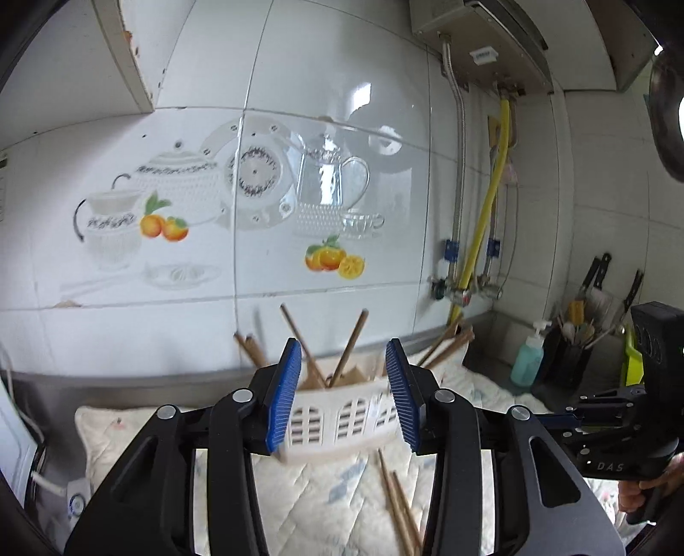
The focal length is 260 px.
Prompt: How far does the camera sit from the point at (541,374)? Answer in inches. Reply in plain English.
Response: The depth of the point at (541,374) is 20.0 inches.

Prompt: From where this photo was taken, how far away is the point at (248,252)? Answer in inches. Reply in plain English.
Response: The distance from the camera to the point at (248,252) is 12.8 inches.

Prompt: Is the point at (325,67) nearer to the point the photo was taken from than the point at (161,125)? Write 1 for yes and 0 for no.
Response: 0

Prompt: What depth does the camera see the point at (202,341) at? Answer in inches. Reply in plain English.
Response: The distance between the lens and the point at (202,341) is 12.4 inches.

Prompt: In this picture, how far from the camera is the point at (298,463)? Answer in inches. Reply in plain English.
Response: From where the picture was taken, the point at (298,463) is about 11.8 inches away.

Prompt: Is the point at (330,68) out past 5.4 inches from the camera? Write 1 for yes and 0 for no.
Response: 1

